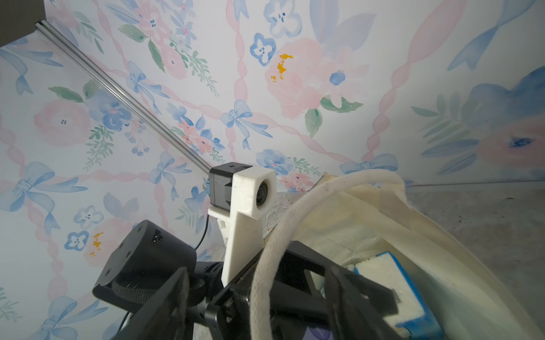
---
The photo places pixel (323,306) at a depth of 11.7 centimetres.
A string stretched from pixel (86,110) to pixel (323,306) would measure 92.2 centimetres.
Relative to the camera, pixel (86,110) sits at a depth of 68.8 centimetres.
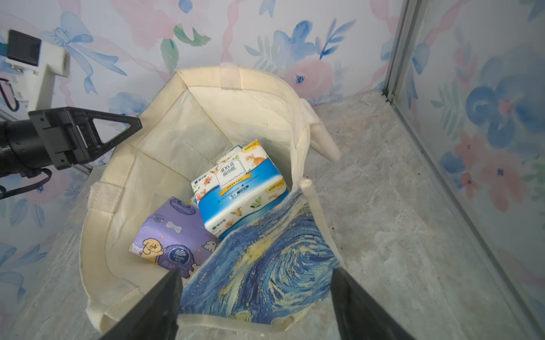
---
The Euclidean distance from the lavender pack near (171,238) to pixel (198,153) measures 18.6 centimetres.
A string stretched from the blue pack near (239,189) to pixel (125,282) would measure 16.5 centimetres.
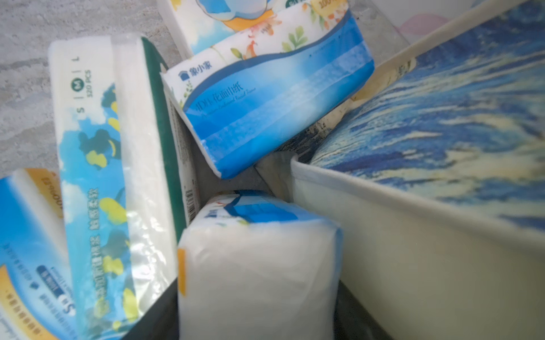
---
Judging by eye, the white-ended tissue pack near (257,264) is 6.2 centimetres from the camera.
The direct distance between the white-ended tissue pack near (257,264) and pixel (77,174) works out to 10.0 centimetres.
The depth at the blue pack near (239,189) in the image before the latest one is 28.8 centimetres.
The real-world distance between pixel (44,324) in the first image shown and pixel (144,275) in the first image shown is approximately 76.9 centimetres.
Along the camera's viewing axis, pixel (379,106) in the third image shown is 12.1 centimetres out.
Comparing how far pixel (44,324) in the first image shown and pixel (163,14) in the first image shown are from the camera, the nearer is pixel (163,14) in the first image shown.
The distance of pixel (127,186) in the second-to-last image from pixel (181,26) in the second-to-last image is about 38.6 centimetres.
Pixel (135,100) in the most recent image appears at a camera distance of 10.6 centimetres.
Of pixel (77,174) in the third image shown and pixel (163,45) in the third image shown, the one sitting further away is pixel (163,45) in the third image shown.
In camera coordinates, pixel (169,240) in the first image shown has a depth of 17.8 centimetres.
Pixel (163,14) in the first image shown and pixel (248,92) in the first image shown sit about 25.8 centimetres from each other.
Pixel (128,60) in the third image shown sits 10.6 centimetres from the camera.
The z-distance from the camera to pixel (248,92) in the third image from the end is 52.6 centimetres.
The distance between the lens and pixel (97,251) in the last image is 9.4 centimetres.
